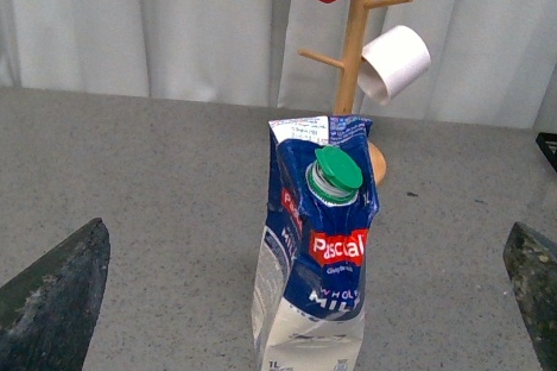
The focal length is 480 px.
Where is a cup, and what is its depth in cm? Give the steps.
Pixel: (396, 58)
Edge pixels: (372, 40), (408, 84)
Size in pixels = √((408 - 372)² + (84 - 40)²) = 57 px
Actual size ≈ 6.4 cm
Depth = focal length · actual size / size in pixels = 480 · 6.4 / 57 = 53.9 cm
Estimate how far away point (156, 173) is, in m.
0.577
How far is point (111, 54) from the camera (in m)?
0.702
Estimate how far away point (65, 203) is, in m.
0.522
